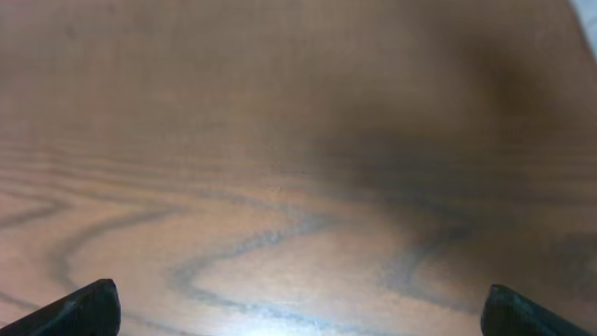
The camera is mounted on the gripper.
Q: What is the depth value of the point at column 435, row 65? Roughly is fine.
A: about 0.24 metres
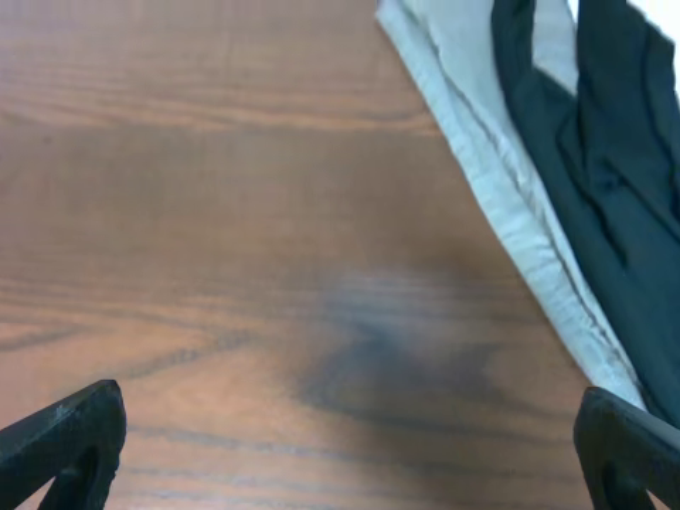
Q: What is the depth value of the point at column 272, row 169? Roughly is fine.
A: about 0.36 metres
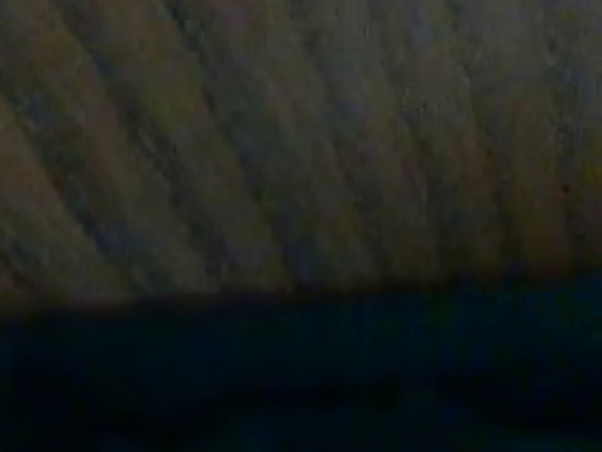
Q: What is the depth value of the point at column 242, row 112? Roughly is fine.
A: about 0.07 metres
